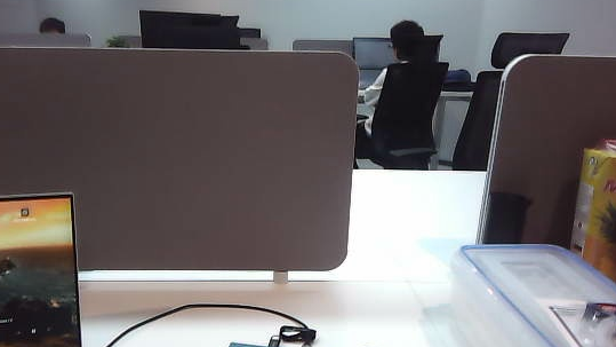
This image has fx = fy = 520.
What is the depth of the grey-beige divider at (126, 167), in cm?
74.5
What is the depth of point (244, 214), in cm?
75.4
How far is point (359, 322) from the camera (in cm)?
69.3
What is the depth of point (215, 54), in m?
0.69
